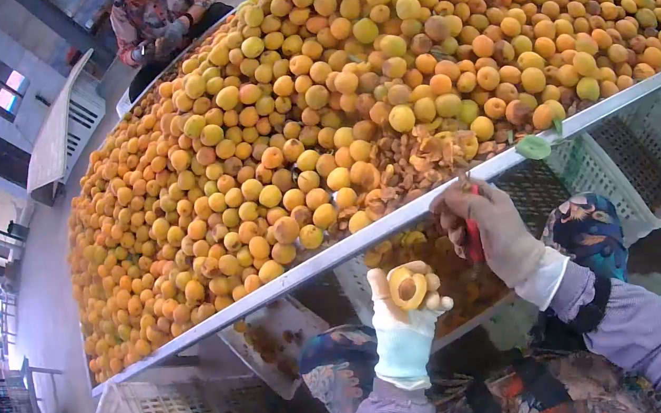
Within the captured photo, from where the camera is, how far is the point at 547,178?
0.747 meters

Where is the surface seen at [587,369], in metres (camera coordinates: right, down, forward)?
(0.315, 0.205, 0.270)

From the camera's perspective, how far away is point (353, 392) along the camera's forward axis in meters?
0.384

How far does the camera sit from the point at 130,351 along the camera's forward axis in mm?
595

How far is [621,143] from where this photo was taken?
656 mm

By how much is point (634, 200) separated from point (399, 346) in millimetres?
553

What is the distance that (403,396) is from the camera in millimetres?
306

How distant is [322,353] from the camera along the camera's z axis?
40.5cm

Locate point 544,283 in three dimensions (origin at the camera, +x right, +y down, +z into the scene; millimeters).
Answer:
(202, 72, 252)

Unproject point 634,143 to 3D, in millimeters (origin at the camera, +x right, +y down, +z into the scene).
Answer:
(899, -228, 638)

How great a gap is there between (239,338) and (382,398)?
85.0 cm

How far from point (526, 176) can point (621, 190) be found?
32.6 cm

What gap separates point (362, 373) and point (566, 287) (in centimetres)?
28.6

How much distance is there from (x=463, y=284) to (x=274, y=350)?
0.641 m

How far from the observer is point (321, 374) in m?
0.392

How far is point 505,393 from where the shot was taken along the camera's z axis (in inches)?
11.66

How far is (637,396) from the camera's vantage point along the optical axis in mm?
158
